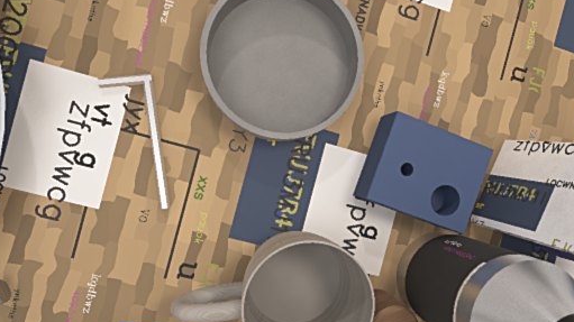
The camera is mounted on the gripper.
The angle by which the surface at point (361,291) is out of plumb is 2°.
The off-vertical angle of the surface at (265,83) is 90°.
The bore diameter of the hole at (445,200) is 19 mm.
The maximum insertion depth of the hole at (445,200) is 20 mm.
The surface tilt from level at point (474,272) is 90°.
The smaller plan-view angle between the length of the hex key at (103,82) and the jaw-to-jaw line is 83°.
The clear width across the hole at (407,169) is 8 mm.
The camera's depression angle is 83°.
